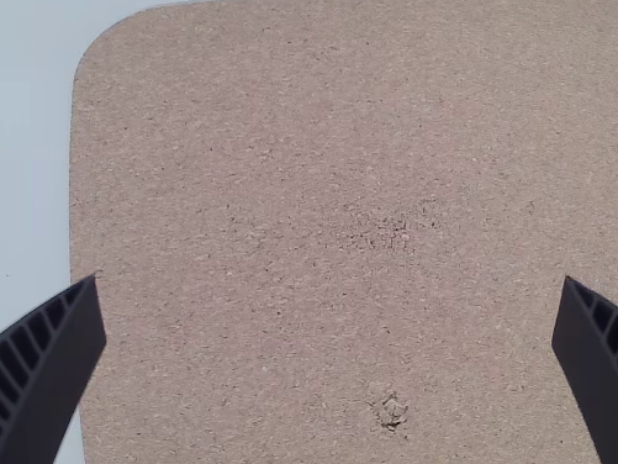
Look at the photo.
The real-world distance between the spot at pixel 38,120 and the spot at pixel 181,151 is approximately 2.8 inches.
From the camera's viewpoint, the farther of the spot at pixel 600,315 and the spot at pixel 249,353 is the spot at pixel 249,353.
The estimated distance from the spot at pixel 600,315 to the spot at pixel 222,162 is 7.4 inches.
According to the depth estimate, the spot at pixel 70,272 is 10.1 inches from the camera.
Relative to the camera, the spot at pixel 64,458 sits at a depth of 9.4 inches.
